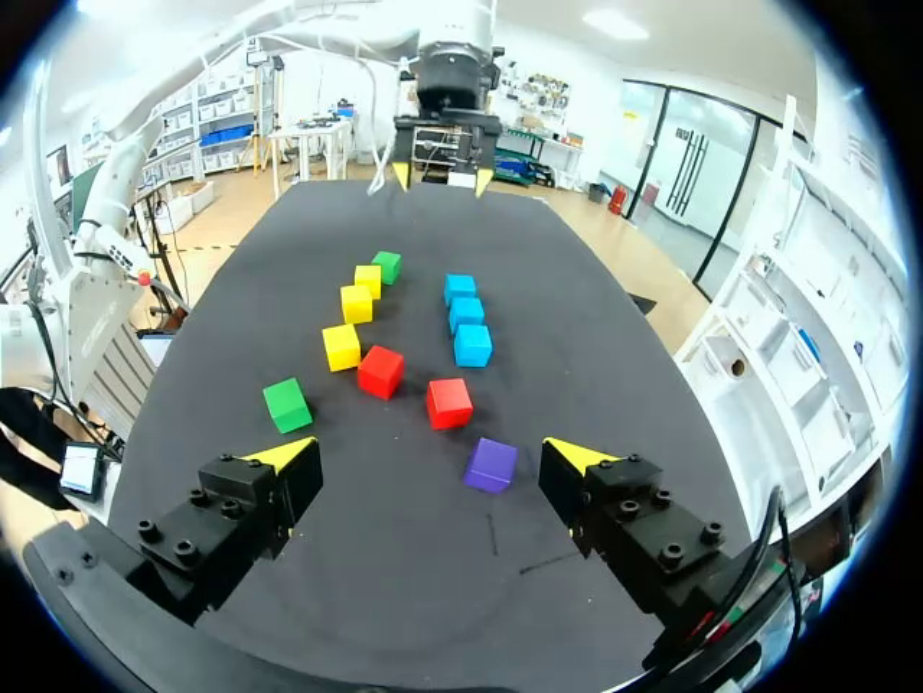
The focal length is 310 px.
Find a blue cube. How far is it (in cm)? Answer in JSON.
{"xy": [472, 338], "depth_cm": 29.1}
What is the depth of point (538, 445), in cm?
24.9
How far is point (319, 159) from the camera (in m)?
3.501
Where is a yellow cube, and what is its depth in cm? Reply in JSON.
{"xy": [341, 340], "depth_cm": 26.5}
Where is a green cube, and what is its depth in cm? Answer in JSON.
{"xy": [286, 403], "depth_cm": 20.9}
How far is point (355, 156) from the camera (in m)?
3.660
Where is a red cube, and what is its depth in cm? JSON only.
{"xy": [450, 407], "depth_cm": 23.2}
